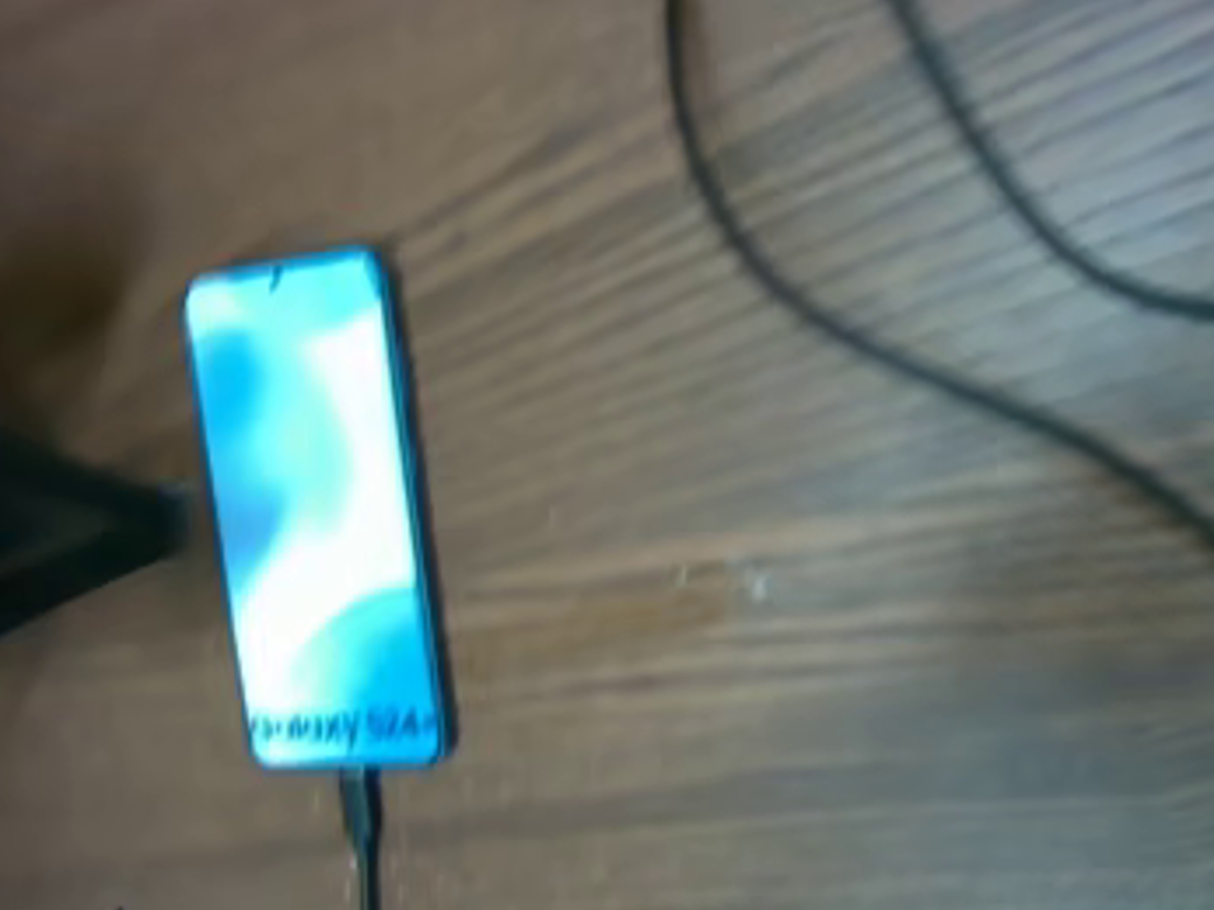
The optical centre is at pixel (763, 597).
> I need the 3D location of the phone in the camera's coordinate frame (x right, y down, z forward). What is it in centimetres?
(-14.4, -8.4, 34.3)
